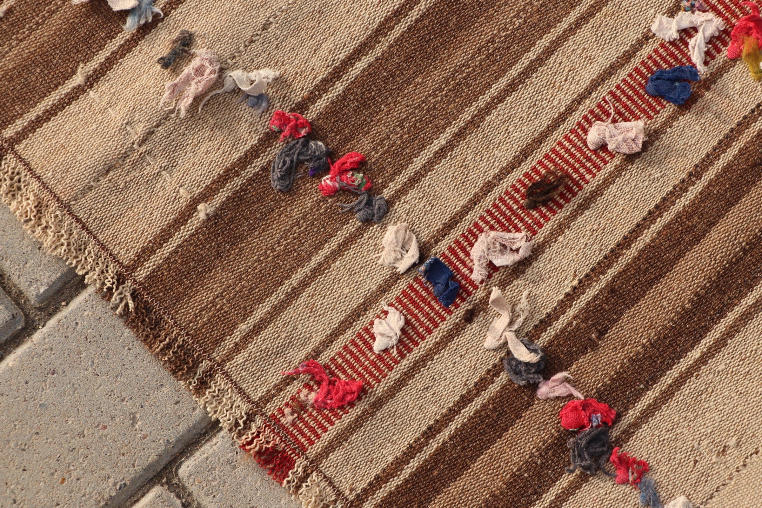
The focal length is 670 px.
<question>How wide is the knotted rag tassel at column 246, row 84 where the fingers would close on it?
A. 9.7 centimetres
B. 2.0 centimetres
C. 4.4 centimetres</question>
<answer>C</answer>
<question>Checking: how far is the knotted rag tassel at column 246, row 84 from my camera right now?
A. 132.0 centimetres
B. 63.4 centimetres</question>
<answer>B</answer>
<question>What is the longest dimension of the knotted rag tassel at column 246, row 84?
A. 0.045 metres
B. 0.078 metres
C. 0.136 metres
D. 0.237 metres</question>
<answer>B</answer>
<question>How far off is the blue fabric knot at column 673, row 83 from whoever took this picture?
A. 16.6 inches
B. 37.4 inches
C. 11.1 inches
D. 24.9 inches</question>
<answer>D</answer>
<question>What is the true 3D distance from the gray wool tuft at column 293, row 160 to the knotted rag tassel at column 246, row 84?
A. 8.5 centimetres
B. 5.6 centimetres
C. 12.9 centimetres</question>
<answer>A</answer>
